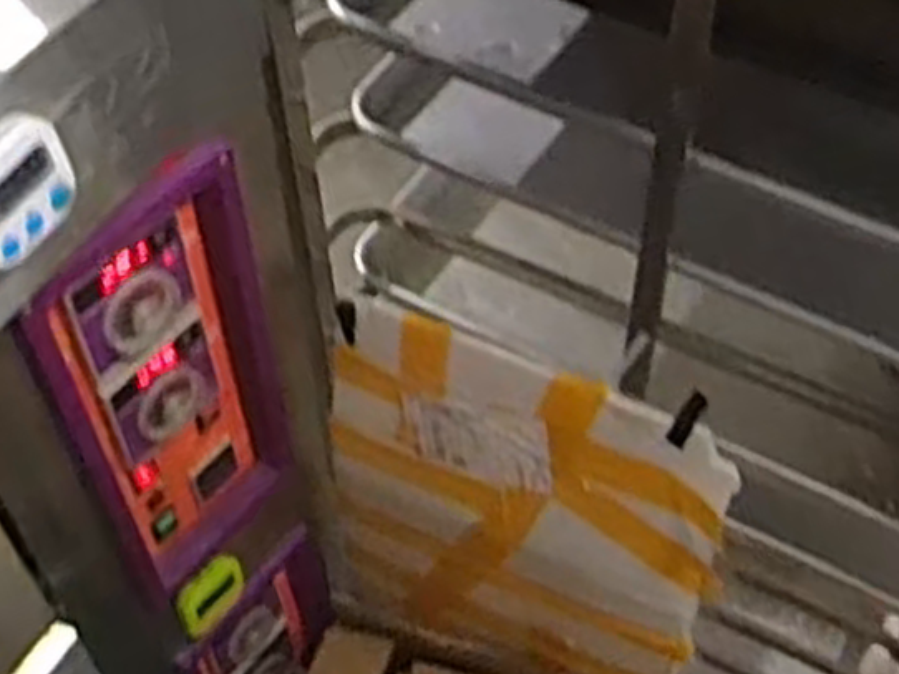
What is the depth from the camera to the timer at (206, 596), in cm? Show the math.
Edges: (181, 624), (241, 564)
Actual span parallel to the image plane ≈ 7.4 cm
Span in the image = √((241 − 181)² + (624 − 564)²) = 85 px
Focal length ≈ 1250 px
Distance from the camera = focal length × actual span ÷ span in the image = 1250 × 7.4 ÷ 85 = 108.8 cm
